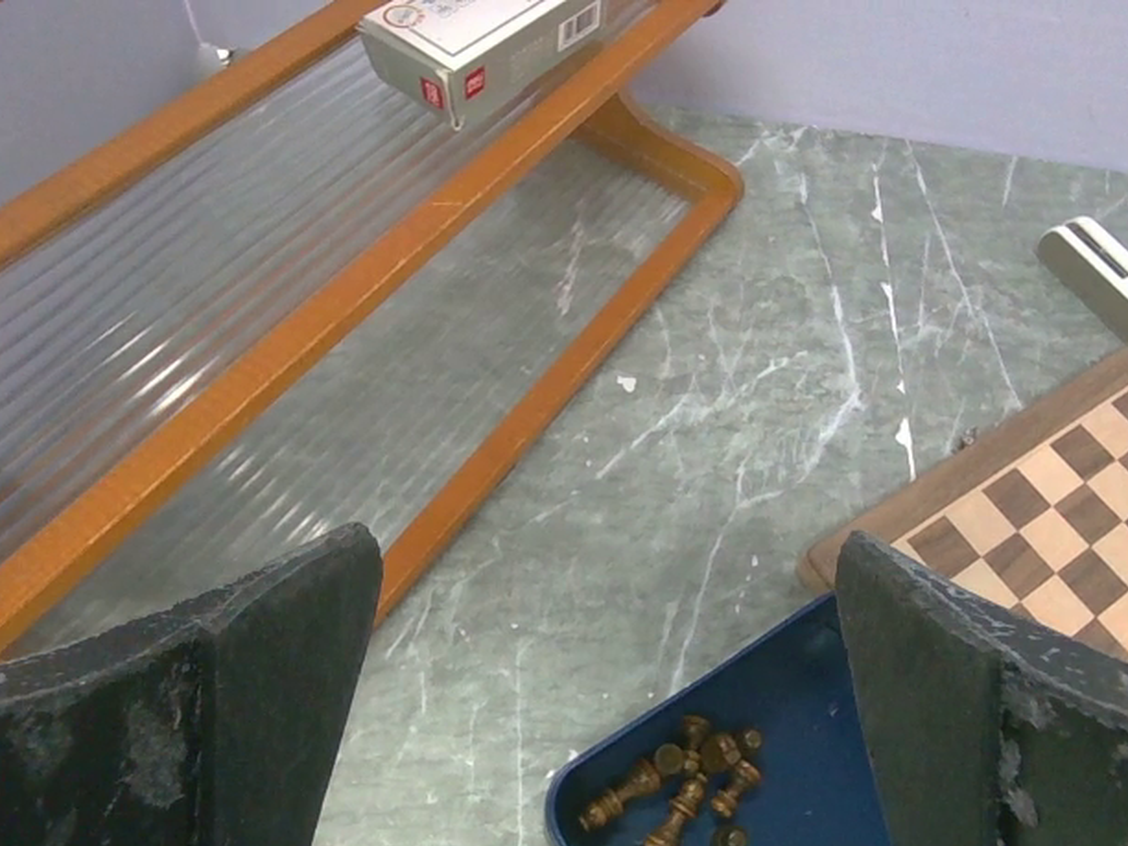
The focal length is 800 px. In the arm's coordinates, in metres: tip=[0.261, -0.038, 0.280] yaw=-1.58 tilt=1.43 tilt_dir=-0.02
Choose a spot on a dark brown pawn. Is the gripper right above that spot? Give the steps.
Dark brown pawn: pixel (642, 784)
Going straight down, the gripper lands at: (553, 774)
Gap right in the image ≈ 0.041 m
Gap up in the image ≈ -0.006 m
Image right, in the arm's axes = (cos(yaw), sin(yaw)) = (cos(-1.58), sin(-1.58)) = (-0.009, -1.000)
Image up, in the arm's axes = (-sin(yaw), cos(yaw)) = (1.000, -0.009)
Move = gap right * image right + gap up * image up = 0.041 * (-0.009, -1.000) + (-0.006) * (1.000, -0.009) = (-0.006, -0.041) m
New position = tip + move = (0.261, -0.038) + (-0.006, -0.041) = (0.255, -0.079) m
Length of the move = sqrt((-0.006)^2 + (-0.041)^2) = 0.041 m
Lined up (within 0.02 m)? 0.041 >= 0.02, so no
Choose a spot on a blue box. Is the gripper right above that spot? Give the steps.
Blue box: pixel (778, 690)
Going straight down, the gripper lands at: (553, 774)
Gap right in the image ≈ 0.114 m
Gap up in the image ≈ 0.044 m
Image right, in the arm's axes = (cos(yaw), sin(yaw)) = (cos(-1.58), sin(-1.58)) = (-0.009, -1.000)
Image up, in the arm's axes = (-sin(yaw), cos(yaw)) = (1.000, -0.009)
Move = gap right * image right + gap up * image up = 0.114 * (-0.009, -1.000) + 0.044 * (1.000, -0.009) = (0.043, -0.114) m
New position = tip + move = (0.261, -0.038) + (0.043, -0.114) = (0.304, -0.152) m
Length of the move = sqrt(0.043^2 + (-0.114)^2) = 0.122 m
Lined up (within 0.02 m)? 0.122 >= 0.02, so no
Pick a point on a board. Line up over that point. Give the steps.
Board: pixel (1103, 517)
Going straight down, the gripper lands at: (553, 774)
Gap right in the image ≈ 0.308 m
Gap up in the image ≈ 0.145 m
Image right, in the arm's axes = (cos(yaw), sin(yaw)) = (cos(-1.58), sin(-1.58)) = (-0.009, -1.000)
Image up, in the arm's axes = (-sin(yaw), cos(yaw)) = (1.000, -0.009)
Move = gap right * image right + gap up * image up = 0.308 * (-0.009, -1.000) + 0.145 * (1.000, -0.009) = (0.142, -0.309) m
New position = tip + move = (0.261, -0.038) + (0.142, -0.309) = (0.403, -0.347) m
Length of the move = sqrt(0.142^2 + (-0.309)^2) = 0.340 m
Already lined up (within 0.02 m)? 0.340 >= 0.02, so no
